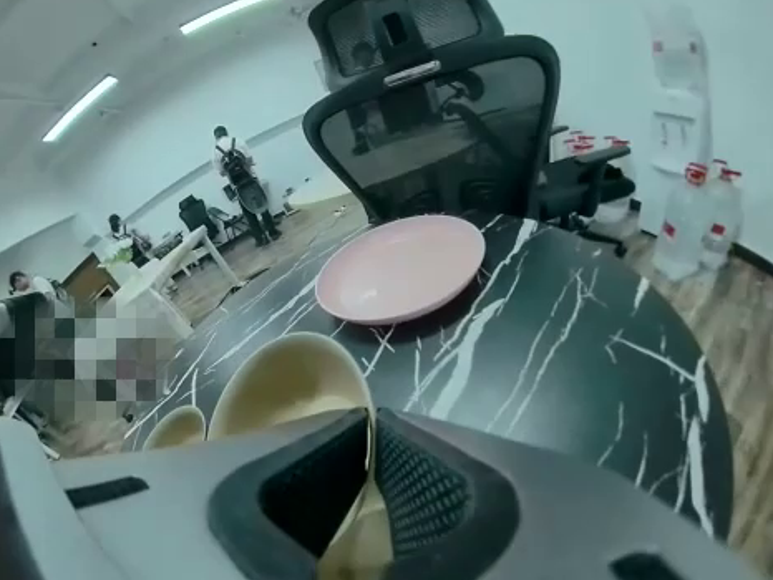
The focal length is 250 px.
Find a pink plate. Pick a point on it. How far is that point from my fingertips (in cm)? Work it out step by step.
Where the fingertips would meet: pixel (355, 407), depth ≈ 10.7 cm
Pink plate: pixel (407, 267), depth ≈ 36.7 cm
Ahead = object depth − fingertip depth = 36.7 − 10.7 = 26.0 cm
Right of the fingertips ≈ 6.0 cm
Down from the fingertips ≈ -8.6 cm
Distance = √(ahead² + right² + down²) = √(26.0² + 6.0² + (-8.6)²) = 28.0 cm
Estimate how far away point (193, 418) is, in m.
0.23
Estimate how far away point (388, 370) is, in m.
0.25
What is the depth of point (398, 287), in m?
0.34
